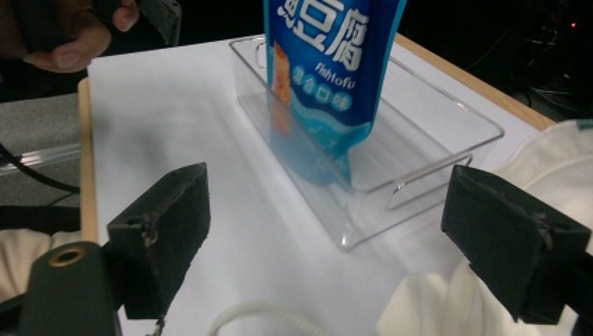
(1) What distance is the spot at (354, 55) from the camera at? I need it in mm.
Solution: ~200 mm
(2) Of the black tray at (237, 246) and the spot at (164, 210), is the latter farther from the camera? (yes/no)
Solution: black tray not found
(3) please estimate depth for the tray at (446, 119)
I need it in mm.
Solution: ~396 mm
(4) Could you estimate how far the spot at (465, 158) is from the camera? I need it in mm.
Solution: ~237 mm
